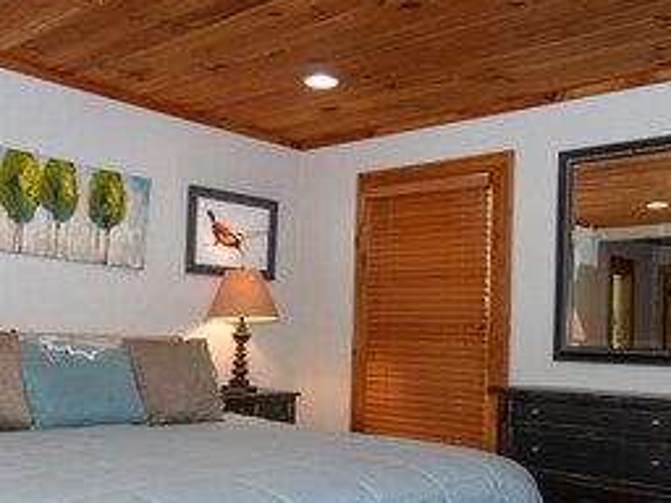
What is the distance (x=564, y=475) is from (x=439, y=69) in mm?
1935

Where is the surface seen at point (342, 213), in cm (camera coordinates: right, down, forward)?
(3, -23, 515)

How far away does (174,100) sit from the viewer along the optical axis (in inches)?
176

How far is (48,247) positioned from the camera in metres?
3.88

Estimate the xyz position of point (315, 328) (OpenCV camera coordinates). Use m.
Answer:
(-0.14, 0.51, 5.20)

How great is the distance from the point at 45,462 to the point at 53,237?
1.94 metres

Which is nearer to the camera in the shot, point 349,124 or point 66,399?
point 66,399

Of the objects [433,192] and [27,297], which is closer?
[27,297]

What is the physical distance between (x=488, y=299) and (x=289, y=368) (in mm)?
1464

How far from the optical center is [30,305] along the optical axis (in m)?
3.80

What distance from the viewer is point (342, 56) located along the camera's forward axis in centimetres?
373

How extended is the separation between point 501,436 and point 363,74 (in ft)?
6.03

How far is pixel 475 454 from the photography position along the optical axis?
2.73m

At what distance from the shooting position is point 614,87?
13.4 ft

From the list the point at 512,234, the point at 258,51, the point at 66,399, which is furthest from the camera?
the point at 512,234

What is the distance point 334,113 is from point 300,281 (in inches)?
46.3

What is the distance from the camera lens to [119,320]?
4.20m

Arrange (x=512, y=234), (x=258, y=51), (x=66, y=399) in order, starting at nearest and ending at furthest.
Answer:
(x=66, y=399)
(x=258, y=51)
(x=512, y=234)

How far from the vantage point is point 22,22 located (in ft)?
11.0

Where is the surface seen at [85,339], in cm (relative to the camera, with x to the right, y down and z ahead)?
(-118, 42, 370)

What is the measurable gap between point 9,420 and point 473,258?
8.64 feet

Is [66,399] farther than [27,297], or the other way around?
[27,297]

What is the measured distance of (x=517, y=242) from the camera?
171 inches
